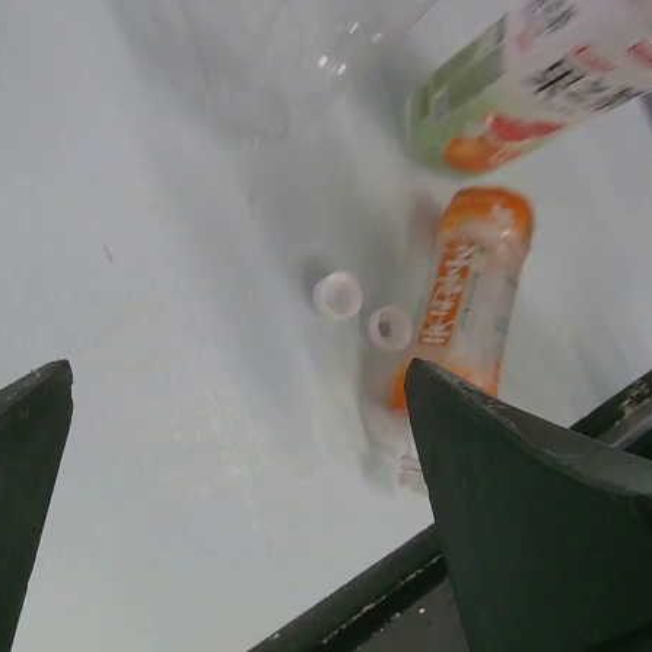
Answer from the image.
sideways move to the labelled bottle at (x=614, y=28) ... right: 207 millimeters
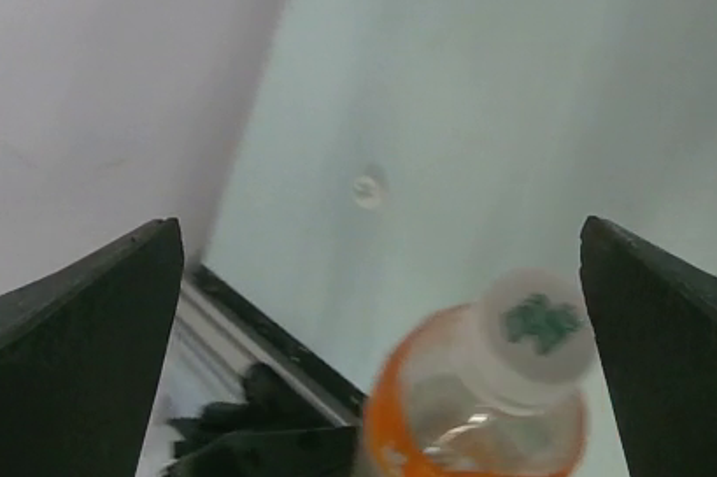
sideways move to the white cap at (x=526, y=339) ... right: 36 millimeters
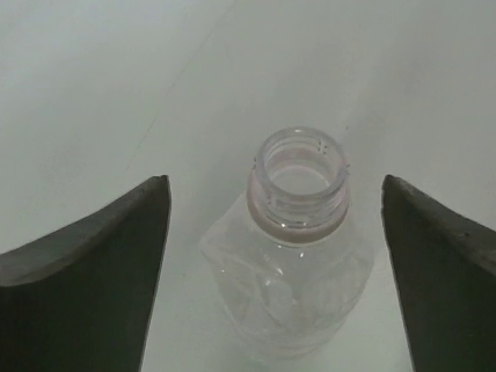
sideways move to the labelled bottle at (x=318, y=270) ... right: 28 millimeters
